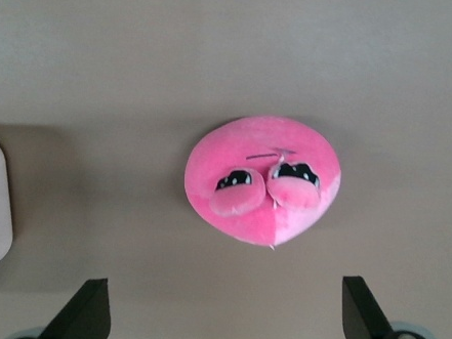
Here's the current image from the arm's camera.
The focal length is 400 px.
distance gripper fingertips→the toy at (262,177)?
Straight-line range from the fingertips to the toy at (262,177): 243 millimetres.
